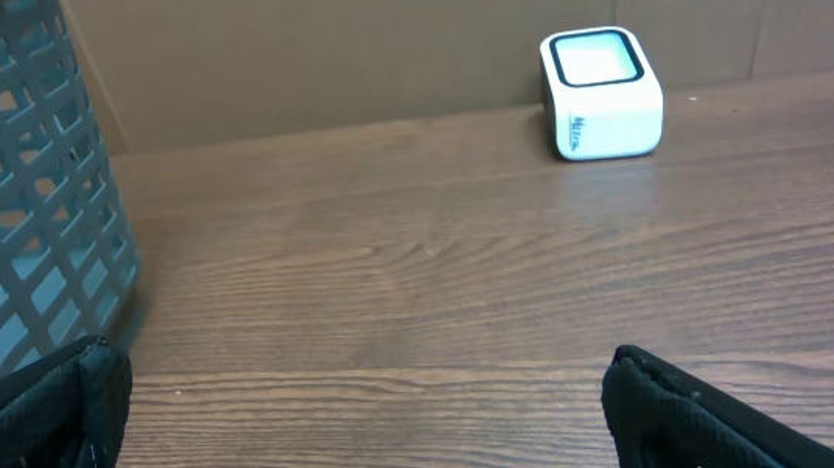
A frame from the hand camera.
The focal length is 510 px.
Please report the left/right offset of the grey basket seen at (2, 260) from the gripper. (in centimeters)
=> 16.7 cm to the left.
Depth to the grey basket, please. (in centimeters)
=> 23.2 cm.
